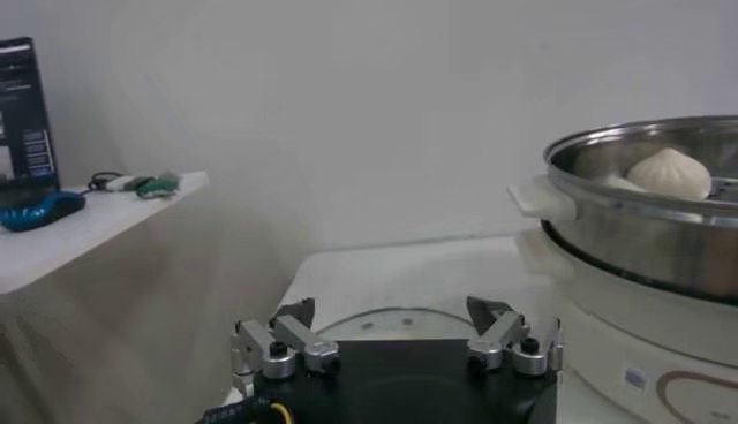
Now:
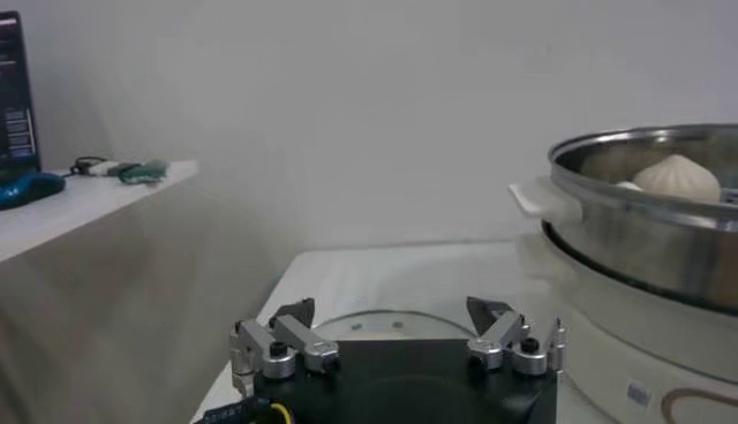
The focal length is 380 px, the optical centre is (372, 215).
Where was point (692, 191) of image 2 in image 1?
[683, 184]
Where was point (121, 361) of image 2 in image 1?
[142, 366]
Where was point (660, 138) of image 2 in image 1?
[651, 132]
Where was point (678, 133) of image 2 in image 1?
[669, 126]
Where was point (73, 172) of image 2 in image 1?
[91, 188]
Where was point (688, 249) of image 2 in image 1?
[677, 243]
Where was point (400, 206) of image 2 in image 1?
[405, 206]
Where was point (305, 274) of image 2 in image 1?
[315, 276]
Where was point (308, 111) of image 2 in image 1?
[312, 118]
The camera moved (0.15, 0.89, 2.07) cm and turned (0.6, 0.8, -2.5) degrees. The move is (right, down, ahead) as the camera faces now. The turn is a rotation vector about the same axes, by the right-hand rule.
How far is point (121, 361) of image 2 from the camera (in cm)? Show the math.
Same point in image 1: (142, 366)
Lens distortion: small
Without the rotation = (142, 366) rotated by (-0.6, -0.8, 2.5) degrees = (127, 362)
Parallax in x = 127 - 121 = 6 px, too small to triangulate
Depth by eye ≈ 91.1 cm
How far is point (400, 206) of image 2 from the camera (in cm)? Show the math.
Same point in image 1: (405, 206)
Lens distortion: small
Without the rotation = (405, 206) rotated by (-0.6, -0.8, 2.5) degrees = (400, 211)
Parallax in y = 211 - 206 = 5 px, too small to triangulate
Depth by eye ≈ 69.6 cm
